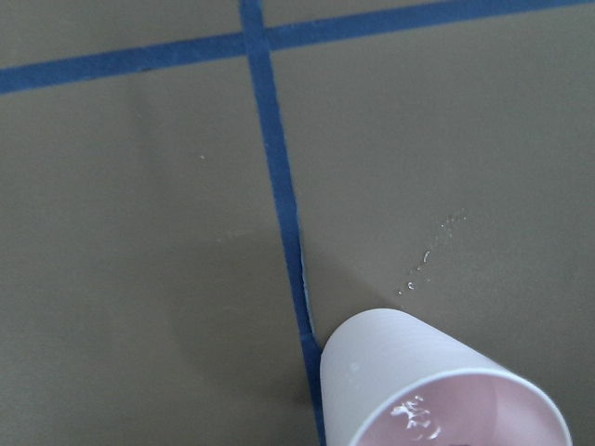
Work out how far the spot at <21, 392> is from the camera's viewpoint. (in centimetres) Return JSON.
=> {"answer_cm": 19.6}
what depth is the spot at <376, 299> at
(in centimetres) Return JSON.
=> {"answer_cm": 21.1}
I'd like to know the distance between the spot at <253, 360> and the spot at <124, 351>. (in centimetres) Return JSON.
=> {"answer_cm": 6.0}
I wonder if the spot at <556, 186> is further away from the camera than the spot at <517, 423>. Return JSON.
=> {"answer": true}
